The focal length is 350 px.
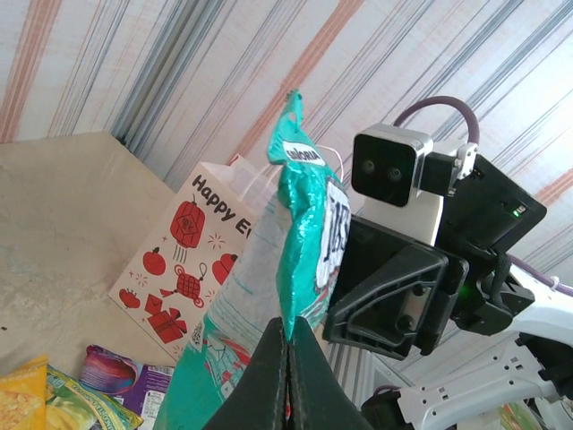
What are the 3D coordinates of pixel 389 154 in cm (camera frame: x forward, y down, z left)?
(20.2, -3.4, -6.1)

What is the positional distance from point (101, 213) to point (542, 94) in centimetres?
81.2

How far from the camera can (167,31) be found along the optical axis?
73.2cm

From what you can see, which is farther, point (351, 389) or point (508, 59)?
point (351, 389)

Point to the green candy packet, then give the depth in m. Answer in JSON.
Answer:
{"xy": [304, 233], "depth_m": 0.091}

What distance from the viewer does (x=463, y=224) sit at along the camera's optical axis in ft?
0.881

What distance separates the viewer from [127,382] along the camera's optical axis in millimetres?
414

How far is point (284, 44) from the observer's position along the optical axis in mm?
710

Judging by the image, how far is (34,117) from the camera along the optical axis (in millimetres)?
615

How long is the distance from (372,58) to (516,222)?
0.515 m

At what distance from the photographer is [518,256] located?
70.3 centimetres

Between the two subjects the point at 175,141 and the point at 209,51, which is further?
the point at 175,141

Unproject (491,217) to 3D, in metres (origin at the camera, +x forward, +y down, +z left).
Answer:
(0.260, 0.003, -0.157)

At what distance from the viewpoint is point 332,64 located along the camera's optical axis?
0.695 m

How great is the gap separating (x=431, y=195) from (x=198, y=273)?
1.069 feet

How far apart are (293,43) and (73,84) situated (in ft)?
1.396

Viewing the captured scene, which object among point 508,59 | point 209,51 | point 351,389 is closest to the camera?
point 508,59

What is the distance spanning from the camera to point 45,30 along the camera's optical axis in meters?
0.518
